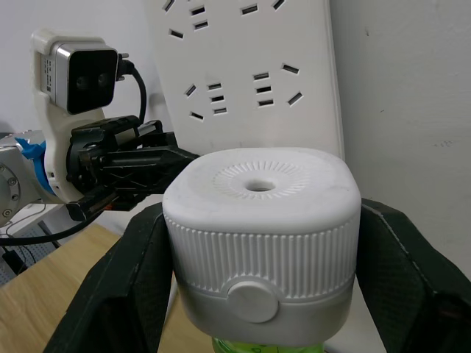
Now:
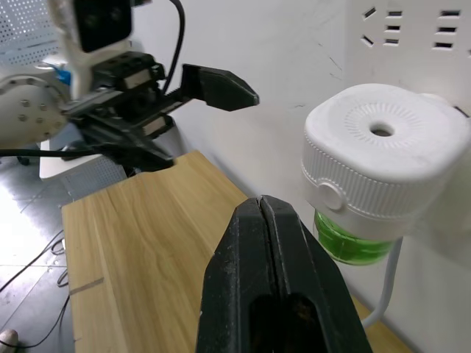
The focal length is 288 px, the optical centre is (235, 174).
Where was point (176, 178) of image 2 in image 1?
[76, 258]
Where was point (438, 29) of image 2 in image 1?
[257, 91]
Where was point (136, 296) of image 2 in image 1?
out of view
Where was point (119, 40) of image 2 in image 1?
moved
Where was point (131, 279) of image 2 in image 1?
out of view
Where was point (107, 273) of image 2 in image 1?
out of view
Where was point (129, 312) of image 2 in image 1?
out of view
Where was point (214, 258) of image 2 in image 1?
on the gripper
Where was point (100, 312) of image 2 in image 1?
out of view
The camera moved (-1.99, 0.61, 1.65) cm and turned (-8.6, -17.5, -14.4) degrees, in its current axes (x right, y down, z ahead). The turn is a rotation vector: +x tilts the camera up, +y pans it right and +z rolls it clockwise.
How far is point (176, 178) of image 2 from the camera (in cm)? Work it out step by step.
In image 1: (76, 258)
Lens distortion: small
With the camera's turn undone = (76, 258) rotated by (8.6, 17.5, 14.4) degrees = (170, 180)
Shift in x = 170 - 176 = -6 px, too small to triangulate
Estimated depth ≈ 60.2 cm
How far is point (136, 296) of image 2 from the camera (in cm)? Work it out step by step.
In image 1: out of view, so can't triangulate
Estimated depth ≈ 37.6 cm
